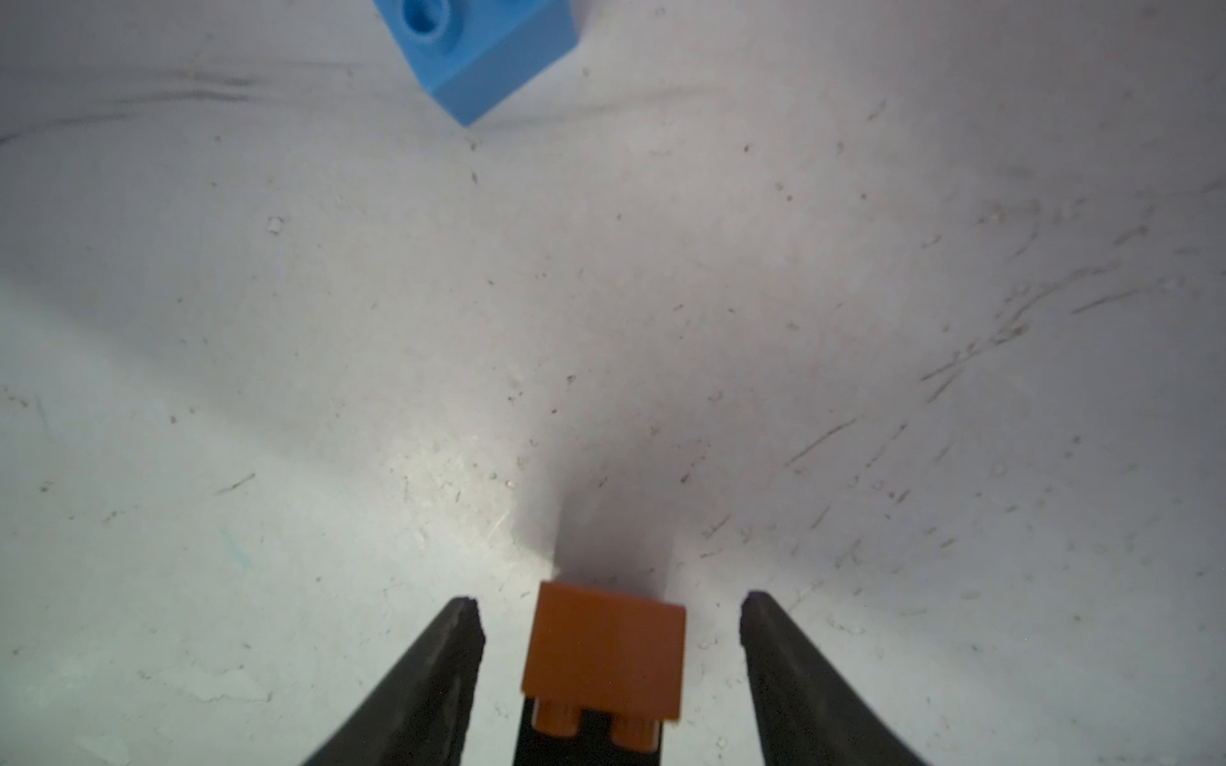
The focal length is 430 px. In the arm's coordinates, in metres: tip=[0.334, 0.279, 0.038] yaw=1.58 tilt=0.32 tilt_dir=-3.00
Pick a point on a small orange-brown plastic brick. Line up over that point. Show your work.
Small orange-brown plastic brick: pixel (604, 650)
Spot straight below the gripper: (608, 619)
Error right in the image ≈ 0.000 m
Error up in the image ≈ -0.002 m
Image right, in the arm's axes = (cos(yaw), sin(yaw)) = (cos(1.58), sin(1.58)) = (-0.009, 1.000)
Image up, in the arm's axes = (-sin(yaw), cos(yaw)) = (-1.000, -0.009)
Move = error right × image right + error up × image up = 0.000 × (-0.009, 1.000) + (-0.002) × (-1.000, -0.009) = (0.002, 0.000) m
New position = tip + move = (0.334, 0.279) + (0.002, 0.000) = (0.336, 0.279) m
Length of the move = √(0.002² + 0.000²) = 0.002 m
Lined up before the move (within 0.02 m)? 0.002 < 0.02, so yes
